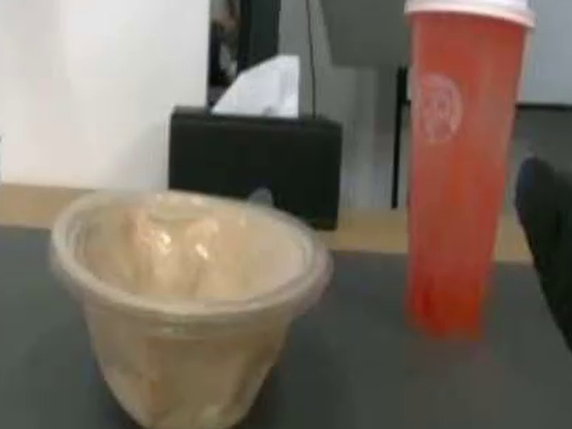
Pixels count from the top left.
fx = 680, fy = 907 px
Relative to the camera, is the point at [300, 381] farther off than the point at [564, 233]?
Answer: yes
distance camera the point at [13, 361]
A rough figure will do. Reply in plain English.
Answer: From the viewpoint of this photo, the point at [13, 361] is 0.40 m away.
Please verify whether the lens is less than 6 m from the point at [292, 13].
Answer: yes
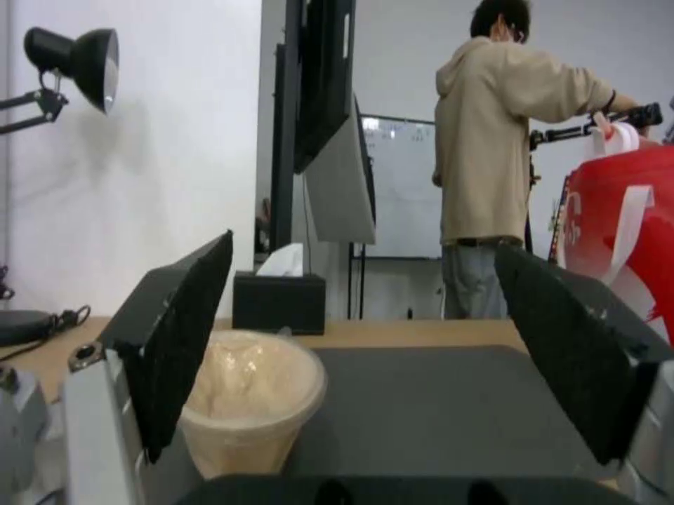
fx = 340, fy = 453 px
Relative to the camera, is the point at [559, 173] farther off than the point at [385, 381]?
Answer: yes
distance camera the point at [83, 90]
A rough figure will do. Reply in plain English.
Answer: From the viewpoint of this photo, the point at [83, 90] is 0.63 m away.
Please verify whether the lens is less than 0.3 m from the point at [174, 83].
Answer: no
